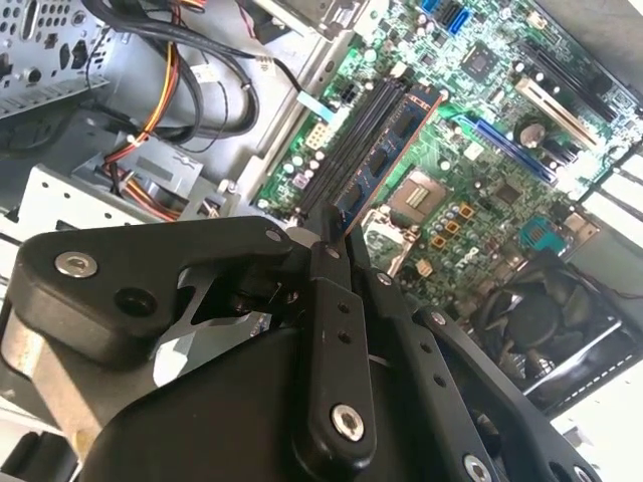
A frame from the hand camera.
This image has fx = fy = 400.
- the processor chip at column 480, row 60 depth from viewpoint: 29.7 centimetres
- the motherboard distance from viewpoint: 32.7 centimetres
- the processor chip at column 480, row 60 grip opening: 2.2 centimetres
- Distance (the motherboard at column 460, row 138, the processor chip at column 480, row 60): 5.9 centimetres
